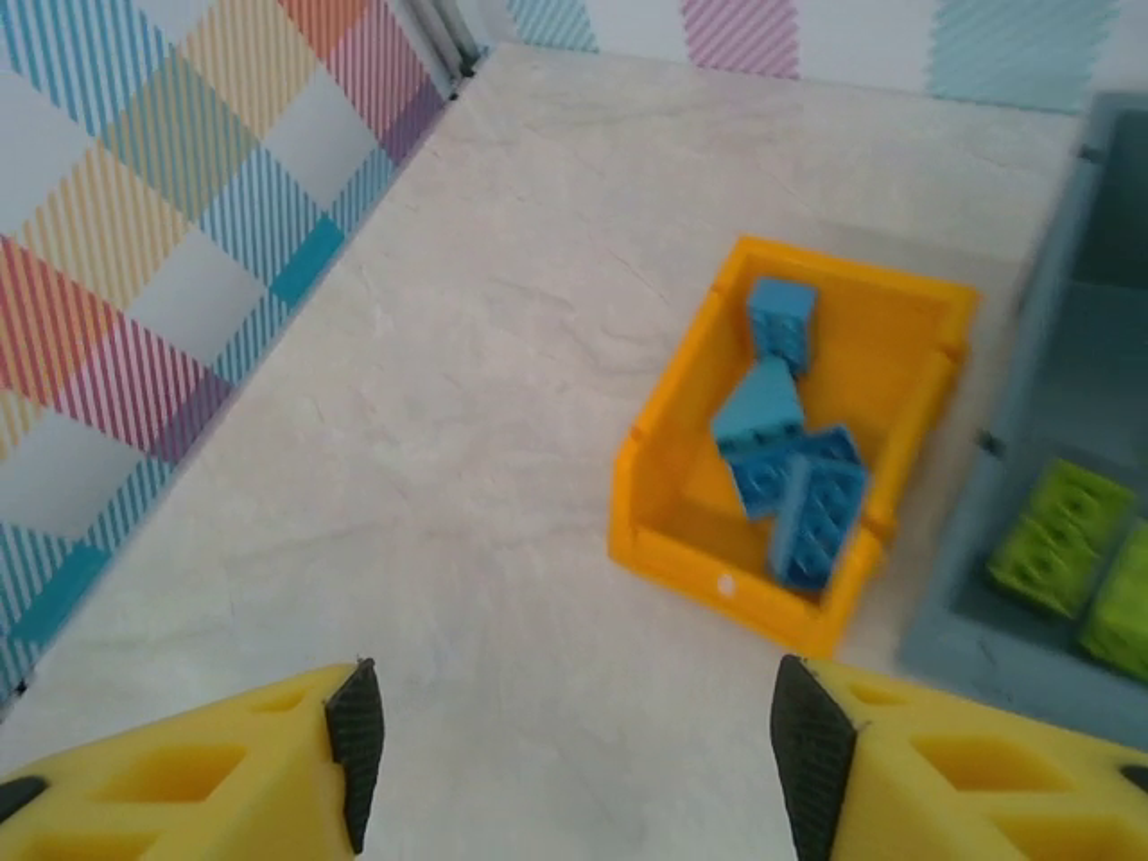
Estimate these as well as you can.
Is the blue brick at <759, 417> more likely than the orange-yellow bin at <890, 330> to fit entirely within the robot hand?
(A) yes
(B) no
Answer:
(A)
Scanned at equal distance, which of the long blue lego at <779, 305> or the orange-yellow bin at <890, 330> would fill more pixels of a time-of-flight sensor's image?
(A) the orange-yellow bin
(B) the long blue lego
Answer:
(A)
